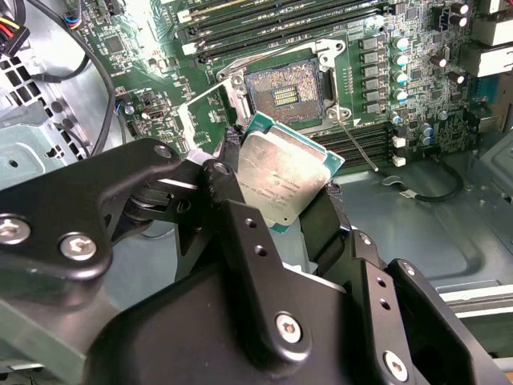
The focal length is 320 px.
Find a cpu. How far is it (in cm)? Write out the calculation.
Pixel: (282, 172)
Endpoints: (238, 153), (314, 197)
Size in pixels = √((314 - 238)² + (197 - 153)²) = 88 px
Physical size ≈ 4.1 cm
Depth = focal length · physical size / size in pixels = 320 · 4.1 / 88 = 14.9 cm
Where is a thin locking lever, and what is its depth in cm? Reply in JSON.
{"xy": [357, 146], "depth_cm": 29.1}
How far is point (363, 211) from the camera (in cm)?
27.2
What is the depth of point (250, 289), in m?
0.068
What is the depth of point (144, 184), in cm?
9.6
